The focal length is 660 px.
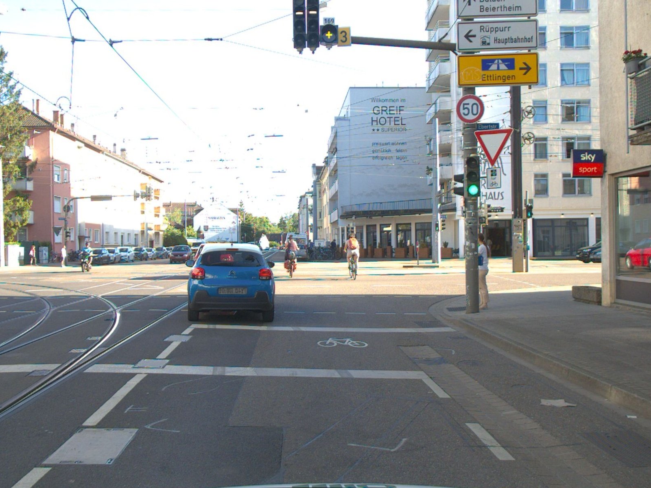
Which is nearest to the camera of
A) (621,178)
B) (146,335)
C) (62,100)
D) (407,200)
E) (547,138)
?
(146,335)

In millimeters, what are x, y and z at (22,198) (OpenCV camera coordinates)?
(-25080, -3583, 53694)

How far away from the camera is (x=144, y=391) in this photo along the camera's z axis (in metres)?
6.82

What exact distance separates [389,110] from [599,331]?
56551 millimetres

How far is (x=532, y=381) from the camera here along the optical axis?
754cm

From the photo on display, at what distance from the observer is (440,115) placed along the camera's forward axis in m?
58.1

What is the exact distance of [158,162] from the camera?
31.8 m

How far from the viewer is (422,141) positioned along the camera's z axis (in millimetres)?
65160

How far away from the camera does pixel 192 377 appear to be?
7.59 metres

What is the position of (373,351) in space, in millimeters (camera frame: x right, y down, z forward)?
(708, 1527, 9816)

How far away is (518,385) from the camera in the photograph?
743 cm

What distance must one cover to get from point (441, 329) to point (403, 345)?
1.82 metres

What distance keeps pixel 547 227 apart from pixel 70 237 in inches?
1545

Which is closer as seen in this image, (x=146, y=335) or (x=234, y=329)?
(x=146, y=335)

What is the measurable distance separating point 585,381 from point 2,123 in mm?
51233

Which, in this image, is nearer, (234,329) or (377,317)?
(234,329)

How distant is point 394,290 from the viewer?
68.2 ft

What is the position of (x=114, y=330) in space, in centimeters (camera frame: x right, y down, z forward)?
(-384, 151, 1188)

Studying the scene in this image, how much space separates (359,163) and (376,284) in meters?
41.8

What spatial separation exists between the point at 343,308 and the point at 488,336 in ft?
17.0

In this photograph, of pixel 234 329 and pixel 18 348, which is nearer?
pixel 18 348

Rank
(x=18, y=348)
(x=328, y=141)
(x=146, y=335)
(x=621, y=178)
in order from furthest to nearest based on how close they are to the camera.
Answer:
(x=328, y=141)
(x=621, y=178)
(x=146, y=335)
(x=18, y=348)

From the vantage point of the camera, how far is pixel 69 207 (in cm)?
6473
